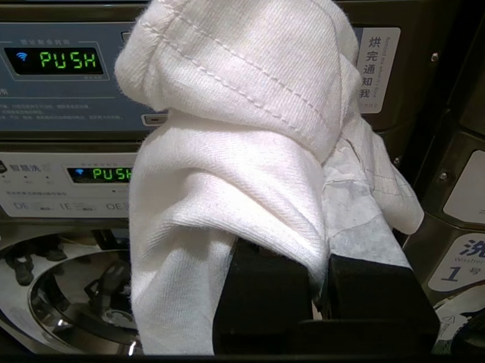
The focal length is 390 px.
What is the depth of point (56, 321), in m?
0.669
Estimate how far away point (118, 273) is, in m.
0.578
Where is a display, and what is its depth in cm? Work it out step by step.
Pixel: (32, 60)
Edges: (9, 60), (99, 60)
Apparent span = 99 - 9 = 90 px
Actual span ≈ 6.9 cm
Depth = focal length × actual span / apparent span = 390 × 6.9 / 90 = 29.9 cm
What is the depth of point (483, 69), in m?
0.334
